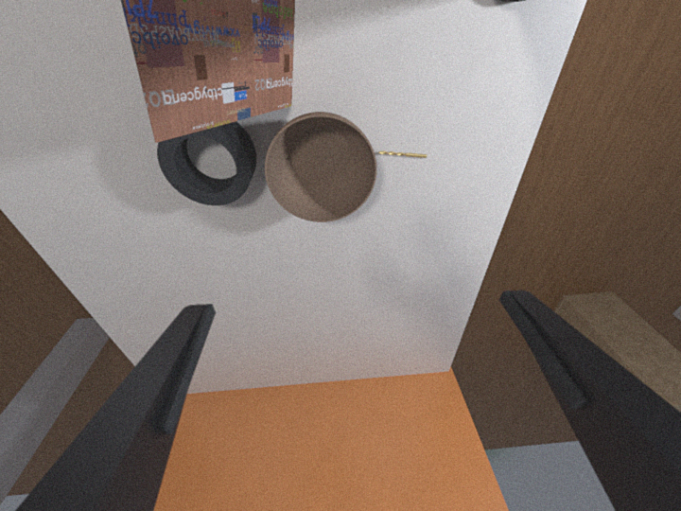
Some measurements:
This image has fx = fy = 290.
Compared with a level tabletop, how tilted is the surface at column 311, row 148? 0 degrees
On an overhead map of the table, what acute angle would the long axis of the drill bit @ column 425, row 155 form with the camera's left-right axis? 6 degrees
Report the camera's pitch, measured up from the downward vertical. 39 degrees
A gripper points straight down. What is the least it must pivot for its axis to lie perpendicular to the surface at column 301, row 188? 54 degrees
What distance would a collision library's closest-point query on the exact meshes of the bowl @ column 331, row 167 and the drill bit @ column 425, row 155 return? 3.1 cm
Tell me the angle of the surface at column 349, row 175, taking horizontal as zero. 50 degrees
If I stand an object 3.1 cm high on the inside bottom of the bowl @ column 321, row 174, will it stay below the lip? Yes
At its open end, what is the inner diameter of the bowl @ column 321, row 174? 13.9 cm
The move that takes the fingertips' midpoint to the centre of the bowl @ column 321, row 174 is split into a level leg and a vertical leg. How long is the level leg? 8.3 cm
